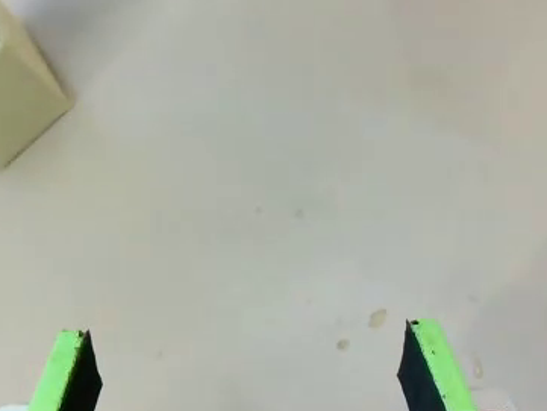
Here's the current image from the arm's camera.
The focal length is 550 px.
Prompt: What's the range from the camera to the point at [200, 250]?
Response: Estimated at 33.6 centimeters.

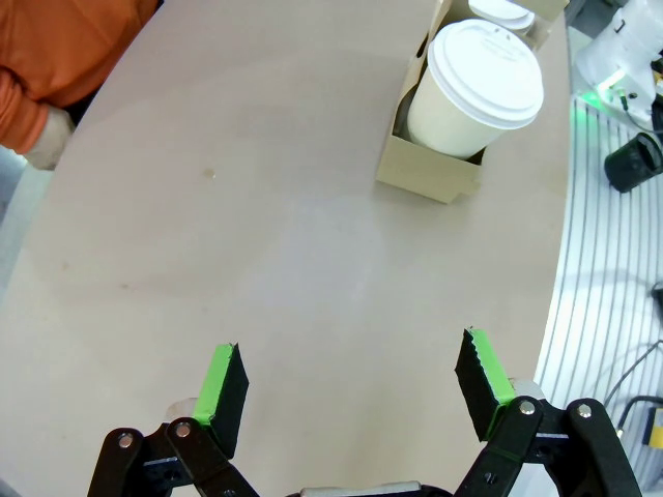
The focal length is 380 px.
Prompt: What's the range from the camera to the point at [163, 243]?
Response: Estimated at 36.1 centimeters.

